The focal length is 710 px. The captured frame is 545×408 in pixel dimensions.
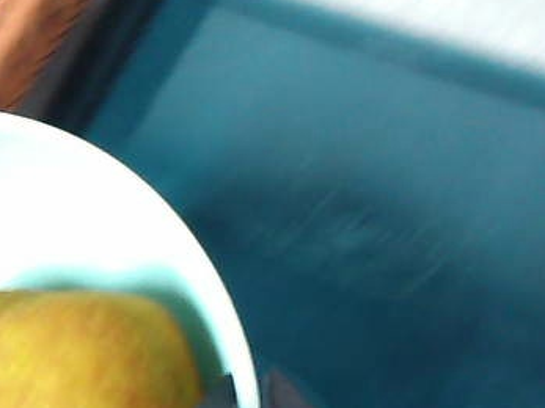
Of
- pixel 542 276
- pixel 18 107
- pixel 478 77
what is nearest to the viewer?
pixel 542 276

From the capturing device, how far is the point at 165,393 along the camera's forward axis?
5.09 inches

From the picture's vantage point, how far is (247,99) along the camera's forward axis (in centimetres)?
27.8

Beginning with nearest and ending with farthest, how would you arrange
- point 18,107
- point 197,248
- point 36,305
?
point 197,248 → point 36,305 → point 18,107

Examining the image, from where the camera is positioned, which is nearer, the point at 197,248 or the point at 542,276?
the point at 197,248

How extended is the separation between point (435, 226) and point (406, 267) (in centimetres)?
1.8

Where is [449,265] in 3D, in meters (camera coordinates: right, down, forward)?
(0.061, 0.021, 0.246)

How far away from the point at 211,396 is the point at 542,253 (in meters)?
0.168

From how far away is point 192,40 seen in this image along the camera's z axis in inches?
11.46

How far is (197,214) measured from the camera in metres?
0.265

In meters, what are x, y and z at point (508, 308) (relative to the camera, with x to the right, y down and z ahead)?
(0.078, 0.035, 0.238)

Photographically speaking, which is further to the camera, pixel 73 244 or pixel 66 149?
pixel 73 244

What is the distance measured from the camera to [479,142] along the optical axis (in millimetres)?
259

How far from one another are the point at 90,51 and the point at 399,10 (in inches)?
5.00

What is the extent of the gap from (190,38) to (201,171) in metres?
0.060

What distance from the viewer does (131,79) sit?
11.37 inches

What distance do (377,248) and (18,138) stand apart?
0.494 ft

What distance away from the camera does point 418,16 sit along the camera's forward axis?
28.3 centimetres

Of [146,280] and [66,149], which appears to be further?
[146,280]

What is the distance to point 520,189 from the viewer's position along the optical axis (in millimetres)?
252

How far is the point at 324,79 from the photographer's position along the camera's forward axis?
0.277m

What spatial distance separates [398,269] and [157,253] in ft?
0.407

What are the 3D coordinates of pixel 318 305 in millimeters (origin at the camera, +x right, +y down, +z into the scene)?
(16, 36, 247)
